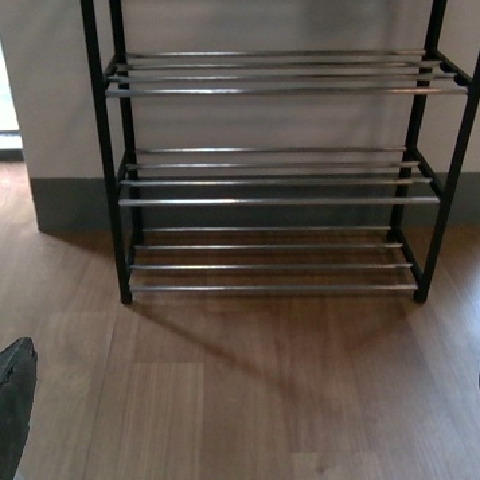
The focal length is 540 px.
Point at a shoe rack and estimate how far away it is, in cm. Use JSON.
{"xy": [219, 250], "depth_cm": 102.0}
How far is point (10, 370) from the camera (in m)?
0.087
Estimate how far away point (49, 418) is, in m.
0.695
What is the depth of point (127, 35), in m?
0.844
